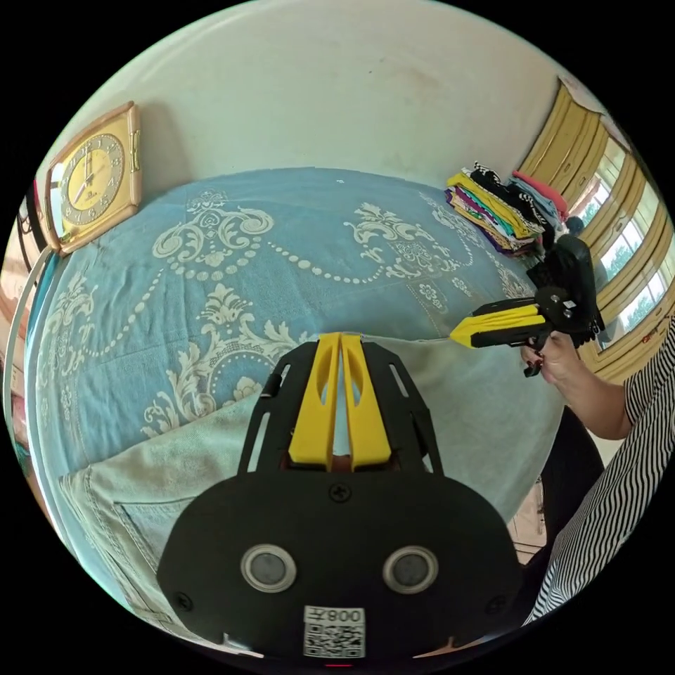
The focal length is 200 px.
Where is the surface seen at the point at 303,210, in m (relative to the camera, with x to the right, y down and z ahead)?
(-0.089, -0.318, 0.407)

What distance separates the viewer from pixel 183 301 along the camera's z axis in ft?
0.803

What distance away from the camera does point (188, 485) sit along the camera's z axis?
0.130 meters

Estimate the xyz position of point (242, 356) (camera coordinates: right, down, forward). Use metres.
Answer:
(-0.125, 0.017, 0.235)

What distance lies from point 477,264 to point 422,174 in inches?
27.08

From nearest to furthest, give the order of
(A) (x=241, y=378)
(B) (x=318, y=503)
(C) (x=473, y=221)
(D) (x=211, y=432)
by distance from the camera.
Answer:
(B) (x=318, y=503)
(D) (x=211, y=432)
(A) (x=241, y=378)
(C) (x=473, y=221)

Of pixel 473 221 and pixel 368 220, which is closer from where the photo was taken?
pixel 368 220

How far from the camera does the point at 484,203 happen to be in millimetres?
571

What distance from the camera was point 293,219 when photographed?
0.384m

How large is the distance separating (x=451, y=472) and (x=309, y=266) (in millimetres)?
389

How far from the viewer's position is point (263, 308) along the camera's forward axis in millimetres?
272

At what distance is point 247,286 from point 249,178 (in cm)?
48.2

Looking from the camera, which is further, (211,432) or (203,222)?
(203,222)

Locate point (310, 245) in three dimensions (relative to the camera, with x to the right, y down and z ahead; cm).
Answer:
(-5.8, -18.9, 35.4)

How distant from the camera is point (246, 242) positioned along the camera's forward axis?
32.4 cm

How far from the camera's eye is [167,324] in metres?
0.223

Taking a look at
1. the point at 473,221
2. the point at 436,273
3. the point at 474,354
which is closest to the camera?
the point at 474,354

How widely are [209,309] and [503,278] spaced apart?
2.712ft

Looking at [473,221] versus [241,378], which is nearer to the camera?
[241,378]

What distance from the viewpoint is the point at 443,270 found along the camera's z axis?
1.407 feet

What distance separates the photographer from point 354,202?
0.479 m

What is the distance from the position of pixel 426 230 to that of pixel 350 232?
276mm

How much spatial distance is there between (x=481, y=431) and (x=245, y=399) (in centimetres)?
32.9
